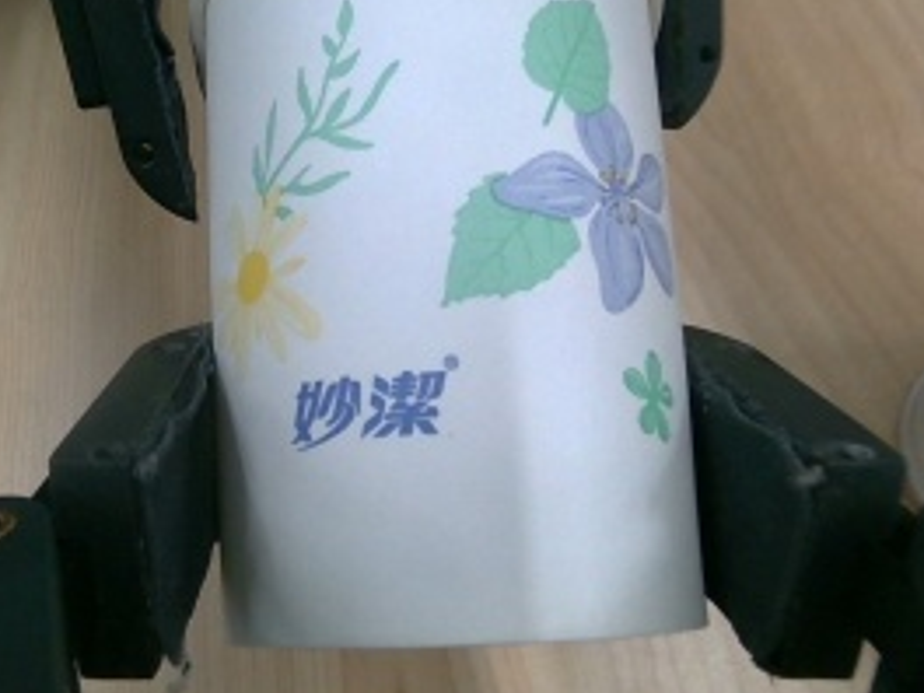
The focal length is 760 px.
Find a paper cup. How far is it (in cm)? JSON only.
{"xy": [446, 323], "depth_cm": 7.0}
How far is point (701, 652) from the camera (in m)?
0.166
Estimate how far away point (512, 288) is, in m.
0.070
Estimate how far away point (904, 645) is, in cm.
6.2
